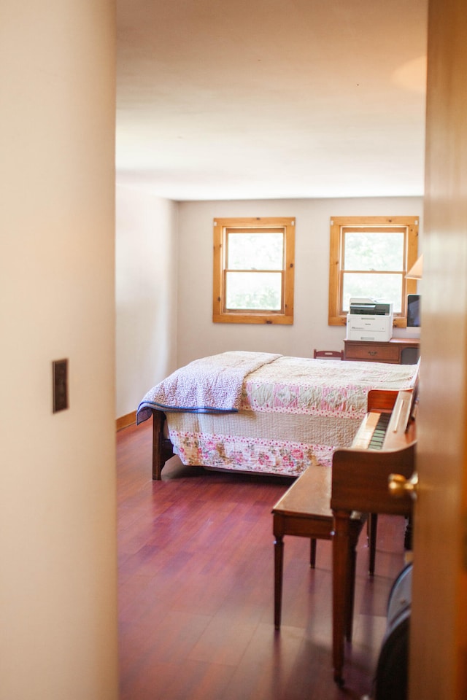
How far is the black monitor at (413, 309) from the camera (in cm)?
680.5
